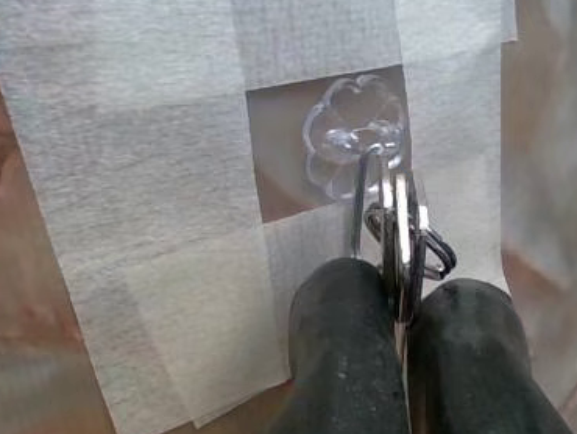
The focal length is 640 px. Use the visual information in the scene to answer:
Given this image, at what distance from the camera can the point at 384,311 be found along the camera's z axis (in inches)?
3.86

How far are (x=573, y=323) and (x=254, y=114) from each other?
0.125 meters

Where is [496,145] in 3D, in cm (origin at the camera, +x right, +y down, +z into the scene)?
(4.6, -1.6, 13.8)

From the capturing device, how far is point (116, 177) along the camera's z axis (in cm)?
9.4

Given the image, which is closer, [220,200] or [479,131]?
[220,200]

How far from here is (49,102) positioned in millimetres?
87

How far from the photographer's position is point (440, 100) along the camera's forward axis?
0.125m

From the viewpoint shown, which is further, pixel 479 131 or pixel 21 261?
pixel 479 131

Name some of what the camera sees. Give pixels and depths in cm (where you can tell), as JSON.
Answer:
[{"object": "keys", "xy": [401, 239], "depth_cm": 10.6}, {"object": "small clear hook", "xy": [354, 155]}]

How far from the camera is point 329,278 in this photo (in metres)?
0.106

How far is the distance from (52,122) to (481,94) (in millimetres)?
84

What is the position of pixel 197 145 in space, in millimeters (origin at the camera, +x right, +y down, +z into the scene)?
(-14, -11, 100)

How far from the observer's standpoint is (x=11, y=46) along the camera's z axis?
8.3cm

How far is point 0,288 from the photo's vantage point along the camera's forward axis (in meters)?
0.089

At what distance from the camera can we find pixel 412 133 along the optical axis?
0.403 feet

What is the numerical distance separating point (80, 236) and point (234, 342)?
0.033m

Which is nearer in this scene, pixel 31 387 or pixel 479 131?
pixel 31 387

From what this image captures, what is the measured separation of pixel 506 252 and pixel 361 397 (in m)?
0.093
